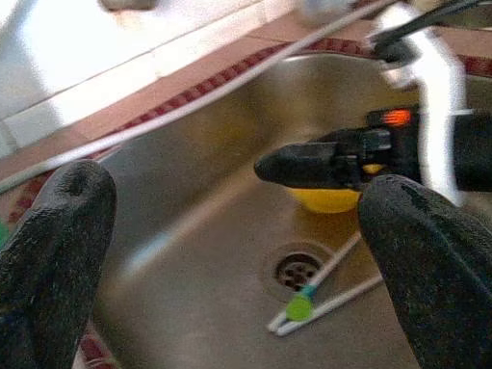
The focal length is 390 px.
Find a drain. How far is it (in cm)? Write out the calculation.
Position in the image: (297, 268)
Edges: (281, 284), (309, 254)
Apparent span = √((309 − 281)² + (284 − 254)²) = 41 px
Real span ≈ 4.6 cm
Depth = focal length × real span ÷ apparent span = 390 × 4.6 ÷ 41 = 43.8 cm
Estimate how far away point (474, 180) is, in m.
0.219
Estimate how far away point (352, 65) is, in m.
0.470
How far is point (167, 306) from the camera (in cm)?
40.7
